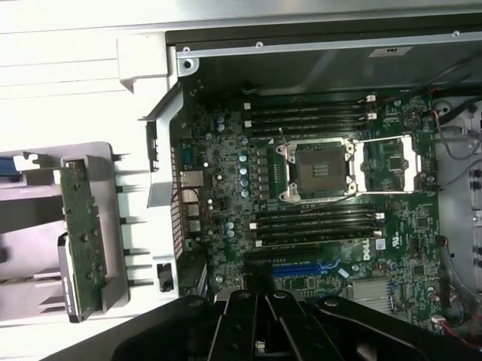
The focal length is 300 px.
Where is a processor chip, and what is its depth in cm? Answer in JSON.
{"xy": [320, 168], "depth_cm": 35.3}
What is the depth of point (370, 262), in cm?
35.9
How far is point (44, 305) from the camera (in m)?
0.346
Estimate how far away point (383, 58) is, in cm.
25.1
